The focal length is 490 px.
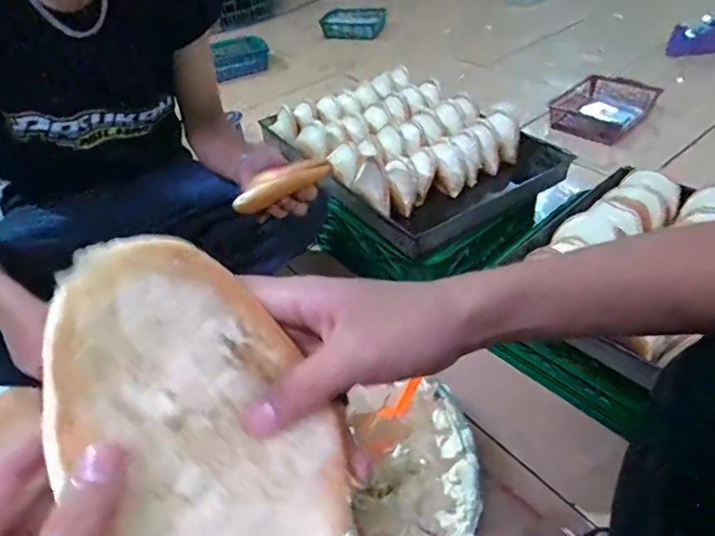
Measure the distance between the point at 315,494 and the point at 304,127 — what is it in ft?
3.273

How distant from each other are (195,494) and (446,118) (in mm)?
1053

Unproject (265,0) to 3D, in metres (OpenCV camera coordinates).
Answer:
(-0.483, -1.410, 2.585)

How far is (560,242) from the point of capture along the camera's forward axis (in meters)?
0.784

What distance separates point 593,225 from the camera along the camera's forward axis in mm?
782

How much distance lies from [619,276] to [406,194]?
70.1 centimetres

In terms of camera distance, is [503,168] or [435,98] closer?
[503,168]

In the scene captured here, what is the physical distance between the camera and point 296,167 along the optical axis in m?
0.593

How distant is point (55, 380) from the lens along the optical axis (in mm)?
193

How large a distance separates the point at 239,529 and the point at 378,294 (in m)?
0.120

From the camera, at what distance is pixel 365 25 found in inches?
88.08

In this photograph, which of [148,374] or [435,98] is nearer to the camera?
[148,374]

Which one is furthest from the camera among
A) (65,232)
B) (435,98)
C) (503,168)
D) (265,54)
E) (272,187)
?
(265,54)

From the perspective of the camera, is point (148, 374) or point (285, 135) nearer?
point (148, 374)

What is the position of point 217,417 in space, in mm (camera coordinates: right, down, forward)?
(-65, 69, 227)

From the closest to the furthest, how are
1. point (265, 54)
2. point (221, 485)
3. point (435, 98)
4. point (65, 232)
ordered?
point (221, 485) → point (65, 232) → point (435, 98) → point (265, 54)

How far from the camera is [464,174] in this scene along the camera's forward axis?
100.7 cm

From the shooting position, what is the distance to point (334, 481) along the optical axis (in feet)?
0.757

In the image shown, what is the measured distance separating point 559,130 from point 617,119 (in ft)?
0.545

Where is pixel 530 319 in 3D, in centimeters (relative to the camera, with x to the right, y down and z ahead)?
(9.7, 2.9, 27.4)

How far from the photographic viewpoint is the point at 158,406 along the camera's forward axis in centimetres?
21.9

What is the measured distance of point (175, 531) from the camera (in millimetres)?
195

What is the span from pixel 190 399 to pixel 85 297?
0.210 ft
